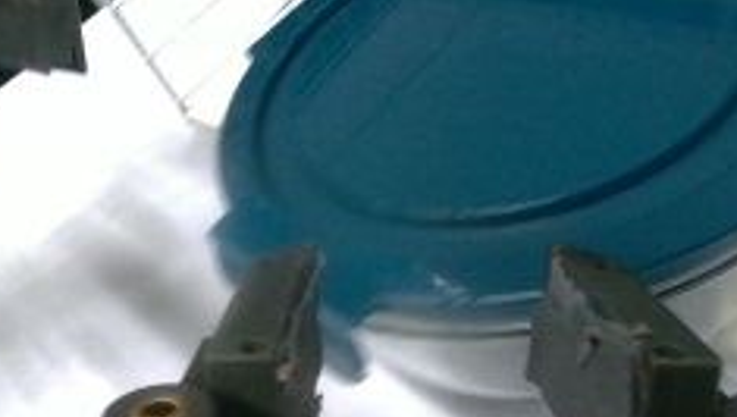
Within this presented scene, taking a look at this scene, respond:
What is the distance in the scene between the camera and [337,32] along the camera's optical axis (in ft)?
0.701

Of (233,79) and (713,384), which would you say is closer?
(713,384)

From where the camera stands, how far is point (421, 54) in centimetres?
19.6

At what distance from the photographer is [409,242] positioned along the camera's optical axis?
0.150 meters

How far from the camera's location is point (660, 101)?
15.6 cm

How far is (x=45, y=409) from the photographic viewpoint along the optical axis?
0.820ft

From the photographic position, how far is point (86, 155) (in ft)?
1.207

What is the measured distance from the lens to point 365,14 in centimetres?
21.5

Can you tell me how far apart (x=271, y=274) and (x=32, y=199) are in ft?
1.031

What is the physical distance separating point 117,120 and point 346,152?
0.796 feet

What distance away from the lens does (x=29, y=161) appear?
0.385 m

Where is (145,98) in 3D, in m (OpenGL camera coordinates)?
(-0.125, 0.061, -0.386)

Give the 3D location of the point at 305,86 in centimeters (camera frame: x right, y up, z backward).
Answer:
(-1.8, 3.5, -20.4)

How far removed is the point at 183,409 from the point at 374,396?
146mm

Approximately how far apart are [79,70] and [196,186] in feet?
0.394

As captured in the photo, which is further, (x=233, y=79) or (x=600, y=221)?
(x=233, y=79)

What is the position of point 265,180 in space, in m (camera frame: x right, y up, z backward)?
(-0.027, 0.007, -0.181)

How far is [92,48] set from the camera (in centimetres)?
45.8

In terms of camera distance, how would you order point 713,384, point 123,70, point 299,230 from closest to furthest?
point 713,384 < point 299,230 < point 123,70

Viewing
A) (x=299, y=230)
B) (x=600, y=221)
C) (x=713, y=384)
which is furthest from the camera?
(x=299, y=230)

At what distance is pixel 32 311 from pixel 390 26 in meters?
0.201

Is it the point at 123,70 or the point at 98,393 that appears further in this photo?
the point at 123,70

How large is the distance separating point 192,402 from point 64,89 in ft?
1.360
